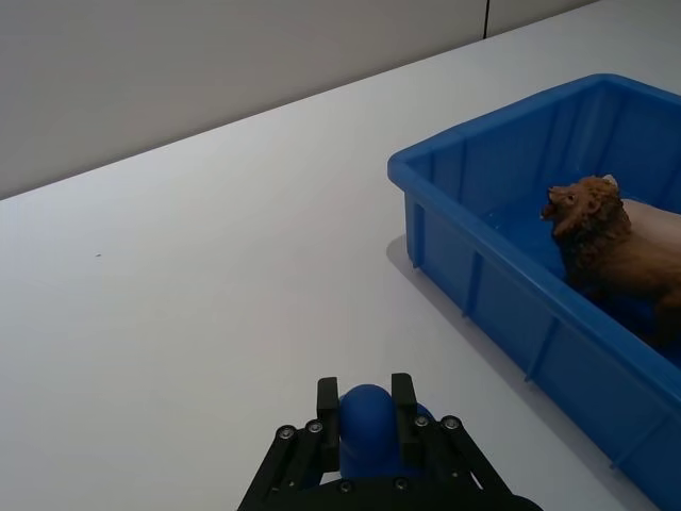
the surface at (521, 261) z-depth = 16 cm
the surface at (494, 91) z distance from camera = 42 cm
the surface at (18, 373) observed depth = 22 cm
the surface at (93, 451) to the surface at (494, 91) dist = 44 cm
the surface at (128, 79) vs the surface at (445, 284) closest = the surface at (445, 284)
closer to camera (the surface at (356, 120) vs the surface at (93, 451)) = the surface at (93, 451)
line length the surface at (521, 261) to the surface at (18, 373) = 26 cm
the surface at (128, 79) → the surface at (356, 120) length = 21 cm
